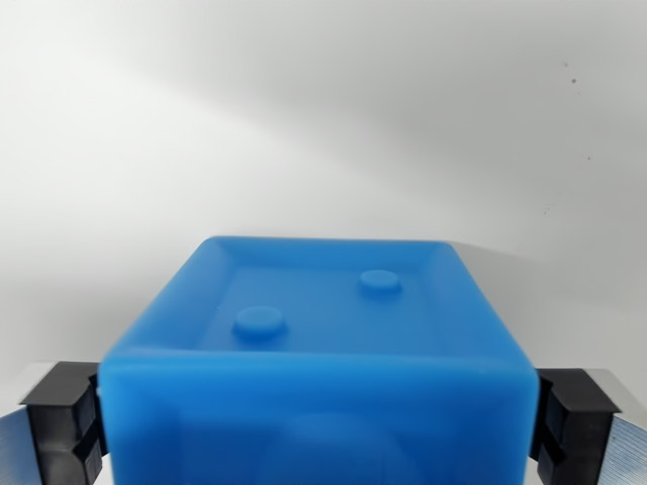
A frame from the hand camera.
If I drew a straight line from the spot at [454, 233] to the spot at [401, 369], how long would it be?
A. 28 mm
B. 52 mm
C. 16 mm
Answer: B. 52 mm
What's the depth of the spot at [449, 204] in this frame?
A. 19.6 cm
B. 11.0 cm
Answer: B. 11.0 cm
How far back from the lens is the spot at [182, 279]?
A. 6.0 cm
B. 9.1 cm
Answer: B. 9.1 cm
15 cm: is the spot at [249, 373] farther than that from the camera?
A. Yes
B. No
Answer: B. No
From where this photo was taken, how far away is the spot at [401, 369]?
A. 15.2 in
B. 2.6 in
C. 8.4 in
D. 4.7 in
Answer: B. 2.6 in
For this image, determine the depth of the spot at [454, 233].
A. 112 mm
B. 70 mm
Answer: A. 112 mm
